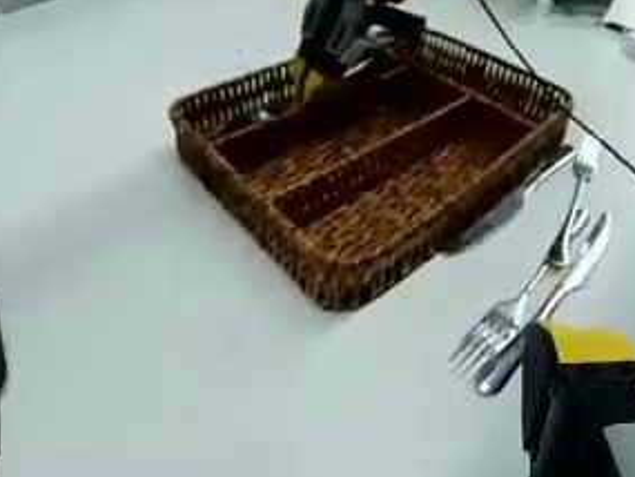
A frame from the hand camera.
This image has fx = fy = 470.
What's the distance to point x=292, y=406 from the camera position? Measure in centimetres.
It's 27.2 centimetres away.
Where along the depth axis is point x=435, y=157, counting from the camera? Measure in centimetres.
Somewhere near 43.5 centimetres.
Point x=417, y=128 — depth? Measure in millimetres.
The camera is 412 millimetres from point x=417, y=128.
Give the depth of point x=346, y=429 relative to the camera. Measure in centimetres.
Somewhere near 26.5 centimetres.
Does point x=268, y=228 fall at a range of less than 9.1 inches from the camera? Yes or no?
no
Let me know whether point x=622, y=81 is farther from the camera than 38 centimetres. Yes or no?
yes
